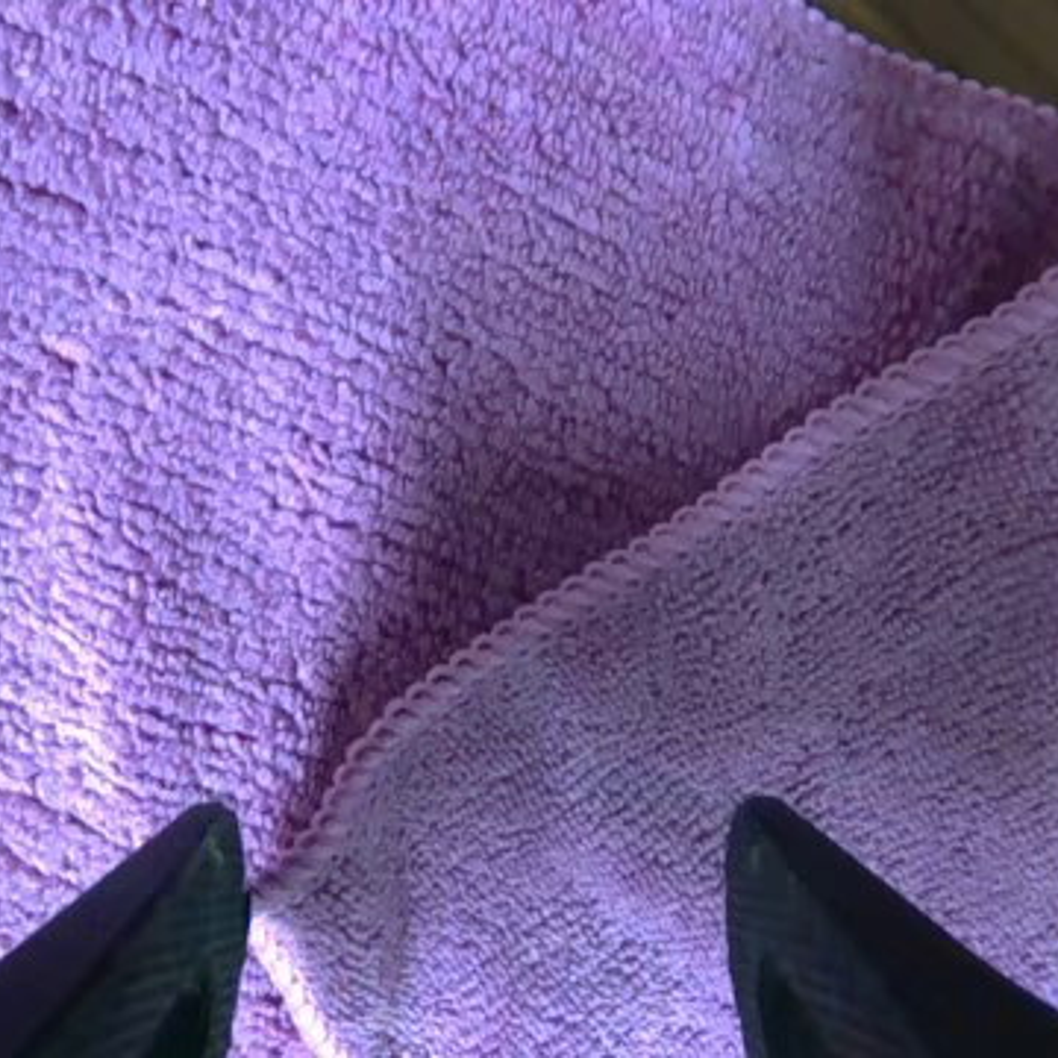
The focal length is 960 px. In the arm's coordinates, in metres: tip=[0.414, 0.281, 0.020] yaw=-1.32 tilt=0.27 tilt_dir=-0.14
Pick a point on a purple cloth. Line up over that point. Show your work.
Purple cloth: pixel (160, 348)
Where the gripper would land: (453, 777)
Error right in the image ≈ -0.033 m
Error up in the image ≈ 0.052 m
Image right, in the arm's axes = (cos(yaw), sin(yaw)) = (cos(-1.32), sin(-1.32)) = (0.248, -0.969)
Image up, in the arm's axes = (-sin(yaw), cos(yaw)) = (0.969, 0.248)
Move = error right · image right + error up · image up = -0.033 · (0.248, -0.969) + 0.052 · (0.969, 0.248) = (0.042, 0.045) m
New position = tip + move = (0.414, 0.281) + (0.042, 0.045) = (0.456, 0.326) m
Distance to move = √(0.042² + 0.045²) = 0.062 m
Already lined up (within 0.02 m)? 0.062 ≥ 0.02, so no
